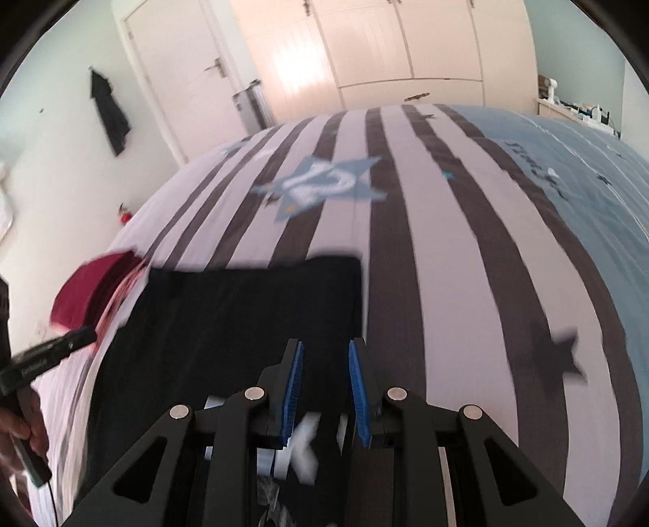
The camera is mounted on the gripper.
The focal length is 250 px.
Relative to the camera, the spot at pixel (149, 127) sits at a depth of 149.1 centimeters.
From the look of it, the spot at pixel (434, 294) is 17.0 centimeters from the camera.
The distance between the lens and the spot at pixel (490, 162) is 27.0 centimeters.
In this image, the depth of the spot at pixel (334, 147) is roughly 41.3 centimeters.
